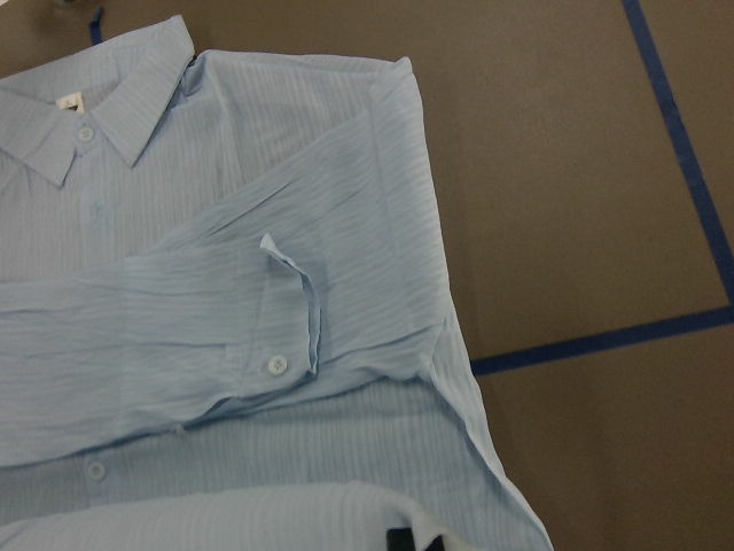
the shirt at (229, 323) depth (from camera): 0.363 m
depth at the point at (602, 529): 0.285 m
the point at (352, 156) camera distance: 0.366 m
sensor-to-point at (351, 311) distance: 0.342 m
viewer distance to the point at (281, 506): 0.217 m
